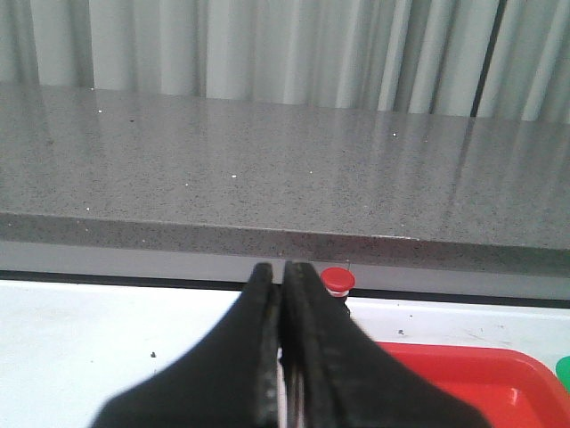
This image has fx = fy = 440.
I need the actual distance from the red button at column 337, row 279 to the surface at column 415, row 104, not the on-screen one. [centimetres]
about 78.6 cm
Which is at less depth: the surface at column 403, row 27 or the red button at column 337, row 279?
the red button at column 337, row 279
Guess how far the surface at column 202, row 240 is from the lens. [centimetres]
about 53.6 cm
